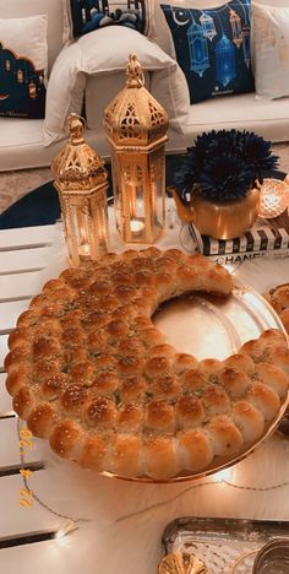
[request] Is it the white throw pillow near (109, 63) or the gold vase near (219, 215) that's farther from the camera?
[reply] The white throw pillow.
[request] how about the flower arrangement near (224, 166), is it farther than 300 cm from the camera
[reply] No.
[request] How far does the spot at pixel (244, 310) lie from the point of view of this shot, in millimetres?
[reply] 1559 mm.
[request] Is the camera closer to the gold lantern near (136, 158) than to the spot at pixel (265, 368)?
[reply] No.
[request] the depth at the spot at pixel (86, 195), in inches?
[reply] 66.1 in.
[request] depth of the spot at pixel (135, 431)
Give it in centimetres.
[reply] 134.6 cm.
